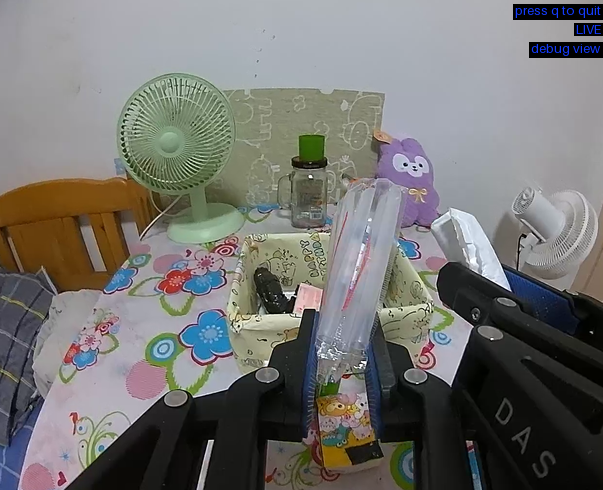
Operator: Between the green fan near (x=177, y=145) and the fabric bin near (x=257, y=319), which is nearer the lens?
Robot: fabric bin
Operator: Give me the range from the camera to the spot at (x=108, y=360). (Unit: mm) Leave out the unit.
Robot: 309
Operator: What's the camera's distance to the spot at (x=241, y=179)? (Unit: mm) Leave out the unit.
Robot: 713
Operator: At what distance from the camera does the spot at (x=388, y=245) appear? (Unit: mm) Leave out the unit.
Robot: 124
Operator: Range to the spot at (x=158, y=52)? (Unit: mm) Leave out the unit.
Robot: 536
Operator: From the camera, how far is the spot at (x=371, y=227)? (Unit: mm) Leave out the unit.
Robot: 131
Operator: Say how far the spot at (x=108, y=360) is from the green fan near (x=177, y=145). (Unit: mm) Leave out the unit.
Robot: 337
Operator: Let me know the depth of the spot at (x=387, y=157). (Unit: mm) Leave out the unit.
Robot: 645
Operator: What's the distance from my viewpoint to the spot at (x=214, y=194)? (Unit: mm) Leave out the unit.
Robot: 725
